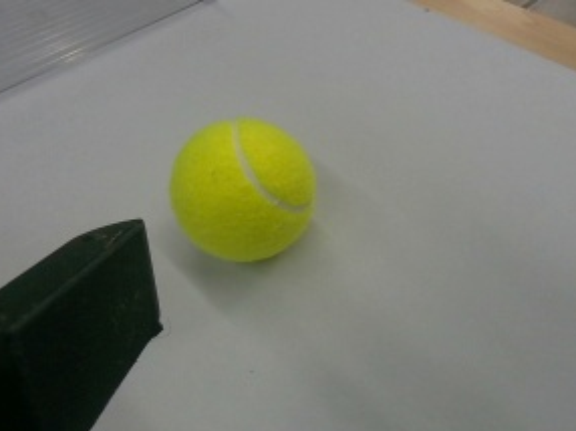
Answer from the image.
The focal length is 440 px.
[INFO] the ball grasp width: 0.063m
